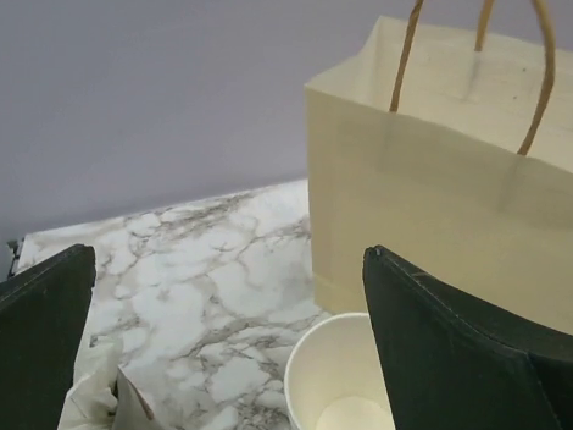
Prompt: If the end effector travels 4 centimetres straight along where it's pointed, does it stop short of the cup at (339, 413)? Answer yes or no.
Response: no

Prompt: How far apart sideways are the gripper tips and the cup at (339, 413), and in what direction? Answer in cm.
Response: right 7.7

